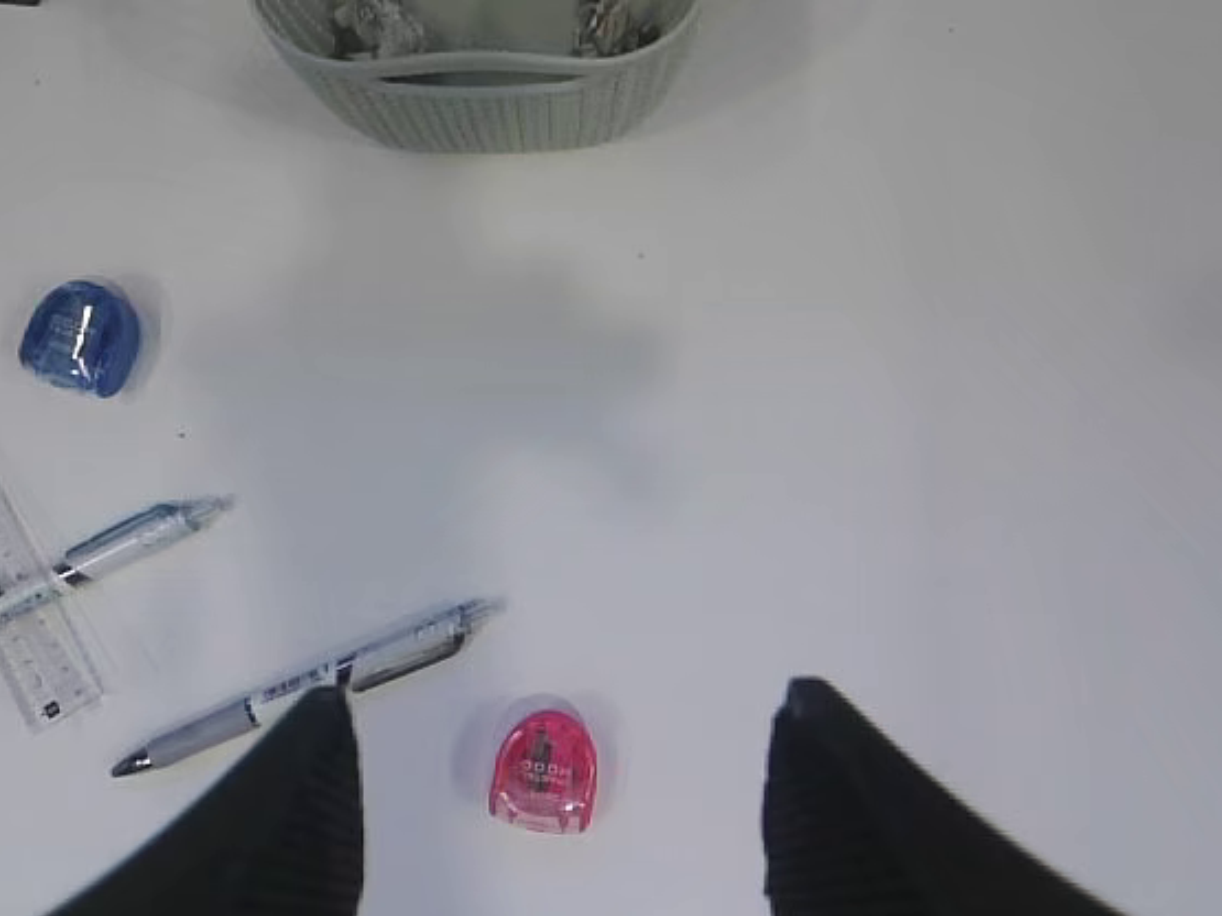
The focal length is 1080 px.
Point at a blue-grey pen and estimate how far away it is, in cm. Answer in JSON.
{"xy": [426, 639], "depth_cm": 39.4}
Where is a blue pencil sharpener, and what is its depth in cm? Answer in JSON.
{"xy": [80, 342], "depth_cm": 40.2}
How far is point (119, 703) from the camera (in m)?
0.402
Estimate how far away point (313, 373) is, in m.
0.417
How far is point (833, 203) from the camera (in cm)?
42.1
